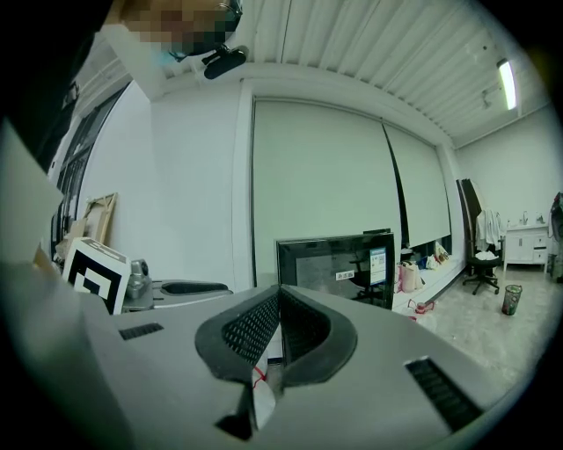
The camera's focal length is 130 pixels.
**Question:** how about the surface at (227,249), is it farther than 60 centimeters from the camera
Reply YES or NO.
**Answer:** YES

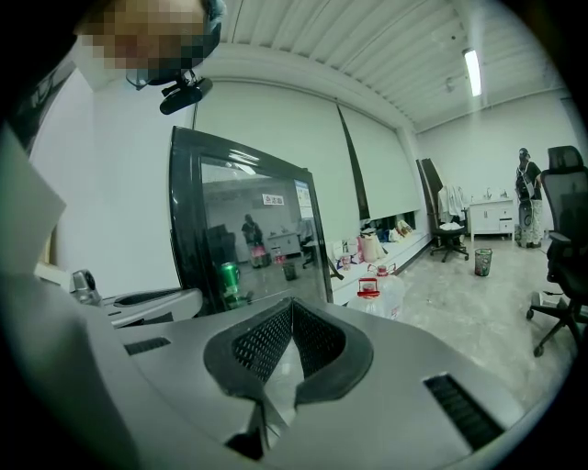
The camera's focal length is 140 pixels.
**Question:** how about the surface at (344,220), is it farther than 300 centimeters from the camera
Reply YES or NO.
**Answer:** NO

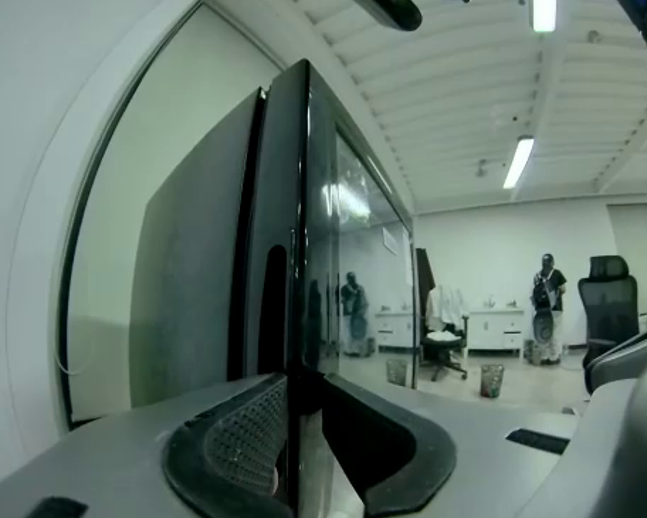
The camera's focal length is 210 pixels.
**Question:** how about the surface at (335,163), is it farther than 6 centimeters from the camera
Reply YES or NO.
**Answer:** YES

